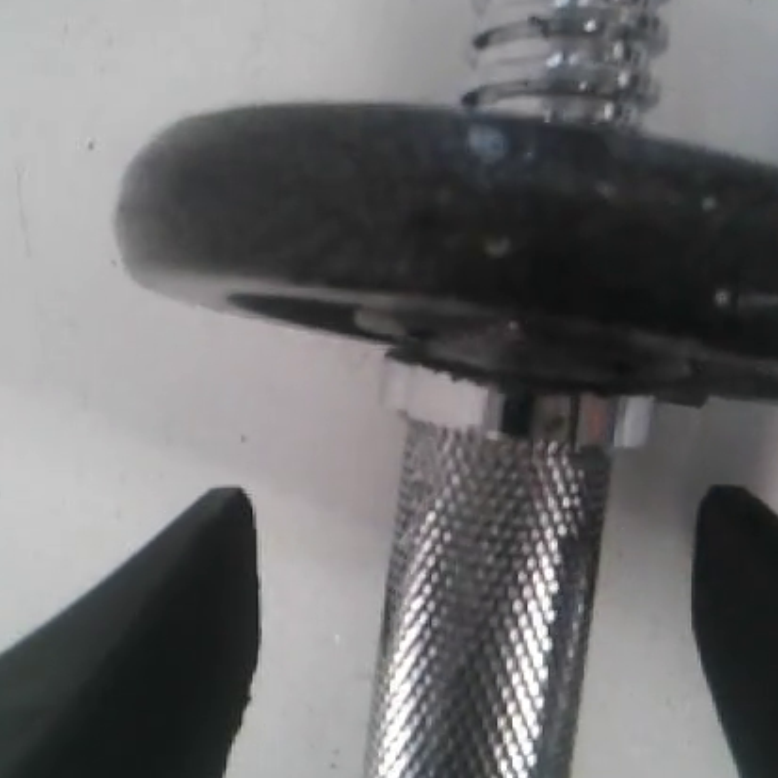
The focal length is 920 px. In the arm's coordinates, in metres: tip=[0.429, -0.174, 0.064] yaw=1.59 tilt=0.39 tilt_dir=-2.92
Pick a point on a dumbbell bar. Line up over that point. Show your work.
Dumbbell bar: pixel (486, 652)
Where the gripper would land: (476, 553)
Offset right in the picture ≈ 0.003 m
Offset up in the picture ≈ -0.006 m
Picture right, in the arm's axes = (cos(yaw), sin(yaw)) = (cos(1.59), sin(1.59)) = (-0.019, 1.000)
Picture up, in the arm's axes = (-sin(yaw), cos(yaw)) = (-1.000, -0.019)
Move = offset right · picture right + offset up · picture up = 0.003 · (-0.019, 1.000) + (-0.006) · (-1.000, -0.019) = (0.006, 0.003) m
Goal = tip + move = (0.429, -0.174) + (0.006, 0.003) = (0.435, -0.171) m
Length of the move = √(0.006² + 0.003²) = 0.007 m
Lined up already (within 0.02 m)? 0.007 < 0.02, so yes
